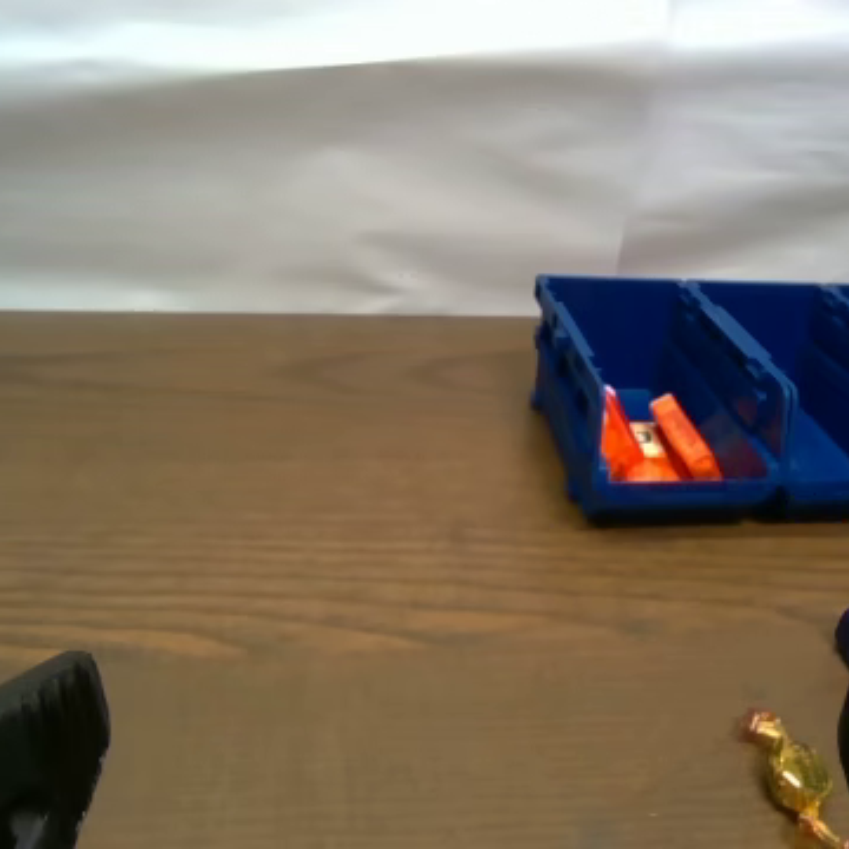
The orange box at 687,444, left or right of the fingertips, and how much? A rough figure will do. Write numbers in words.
Right by eleven centimetres
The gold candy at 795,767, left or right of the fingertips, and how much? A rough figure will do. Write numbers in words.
Right by eleven centimetres
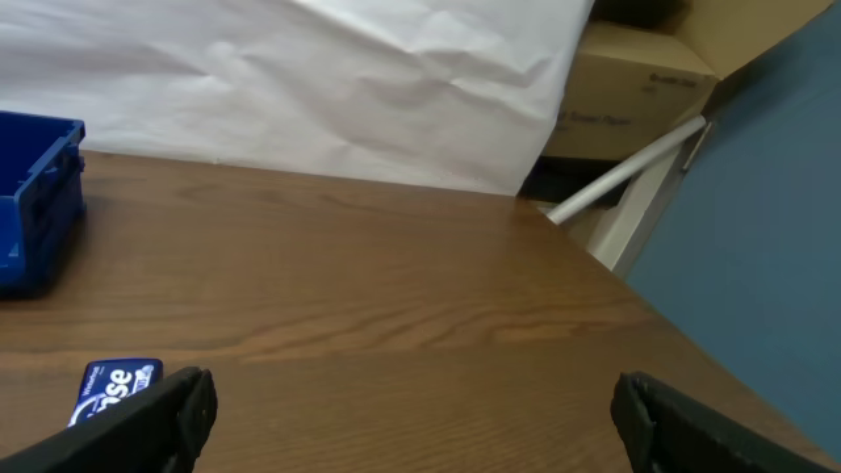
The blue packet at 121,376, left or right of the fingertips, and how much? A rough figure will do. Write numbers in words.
Left by eighteen centimetres
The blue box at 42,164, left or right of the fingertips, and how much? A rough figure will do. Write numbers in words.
Left by twenty-seven centimetres
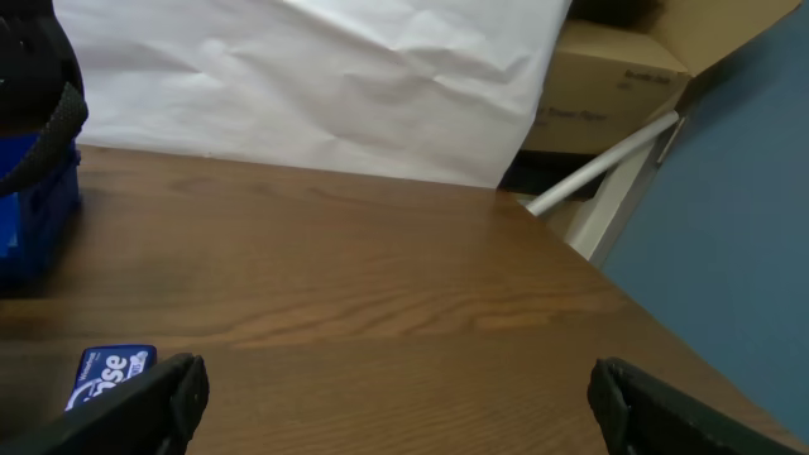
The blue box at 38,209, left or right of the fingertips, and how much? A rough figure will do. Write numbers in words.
Left by twenty-seven centimetres
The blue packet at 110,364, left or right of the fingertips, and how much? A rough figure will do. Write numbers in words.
Left by eighteen centimetres
